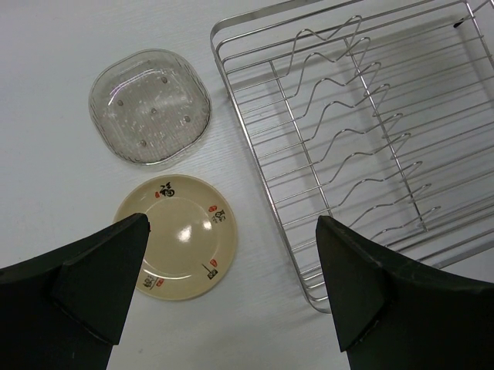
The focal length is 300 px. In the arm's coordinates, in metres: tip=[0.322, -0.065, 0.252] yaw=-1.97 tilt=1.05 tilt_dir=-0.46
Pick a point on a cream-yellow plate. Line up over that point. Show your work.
Cream-yellow plate: at (189, 254)
Spot straight below the gripper: (220, 230)
Offset right in the picture ≈ -0.039 m
Offset up in the picture ≈ -0.029 m
Picture right, in the arm's axes = (cos(yaw), sin(yaw)) = (cos(-1.97), sin(-1.97)) = (-0.389, -0.921)
Picture up, in the arm's axes = (-sin(yaw), cos(yaw)) = (0.921, -0.389)
Move = offset right * picture right + offset up * picture up = -0.039 * (-0.389, -0.921) + (-0.029) * (0.921, -0.389) = (-0.012, 0.047) m
New position = tip + move = (0.322, -0.065) + (-0.012, 0.047) = (0.310, -0.018) m
Distance to move = sqrt((-0.012)^2 + 0.047^2) = 0.049 m
Lined up before moving (within 0.02 m)? 0.049 >= 0.02, so no
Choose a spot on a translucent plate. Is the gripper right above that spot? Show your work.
Translucent plate: at (150, 103)
Spot straight below the gripper: (220, 230)
Offset right in the picture ≈ -0.094 m
Offset up in the picture ≈ 0.167 m
Picture right, in the arm's axes = (cos(yaw), sin(yaw)) = (cos(-1.97), sin(-1.97)) = (-0.389, -0.921)
Picture up, in the arm's axes = (-sin(yaw), cos(yaw)) = (0.921, -0.389)
Move = offset right * picture right + offset up * picture up = -0.094 * (-0.389, -0.921) + 0.167 * (0.921, -0.389) = (0.190, 0.022) m
New position = tip + move = (0.322, -0.065) + (0.190, 0.022) = (0.512, -0.043) m
Distance to move = sqrt(0.190^2 + 0.022^2) = 0.191 m
Lined up (within 0.02 m)? 0.191 >= 0.02, so no
